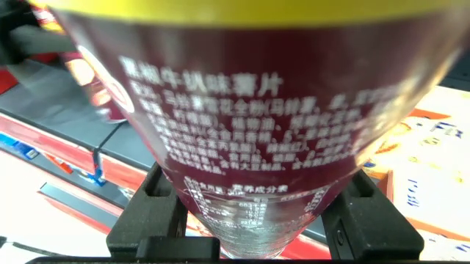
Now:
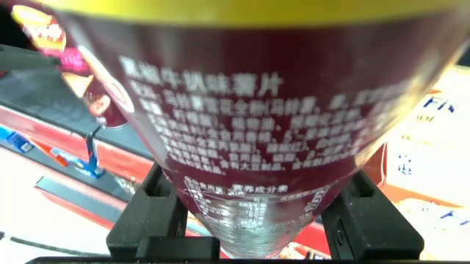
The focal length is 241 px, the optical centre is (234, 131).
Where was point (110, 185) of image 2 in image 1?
[113, 193]
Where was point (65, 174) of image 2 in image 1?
[69, 182]
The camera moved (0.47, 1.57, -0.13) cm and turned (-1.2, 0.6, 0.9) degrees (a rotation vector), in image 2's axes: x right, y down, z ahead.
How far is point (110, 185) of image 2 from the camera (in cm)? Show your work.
Match in image 1: (113, 193)
Lens distortion: small
Without the rotation = (113, 193) rotated by (1.2, -0.6, -0.9) degrees = (111, 190)
Disparity in y = 190 − 185 = 5 px, too small to triangulate
Estimated depth ≈ 74.5 cm
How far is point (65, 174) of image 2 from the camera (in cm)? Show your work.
Match in image 1: (69, 182)
Lens distortion: small
Without the rotation = (69, 182) rotated by (1.2, -0.6, -0.9) degrees = (67, 180)
Disparity in y = 180 − 174 = 6 px, too small to triangulate
Estimated depth ≈ 77.0 cm
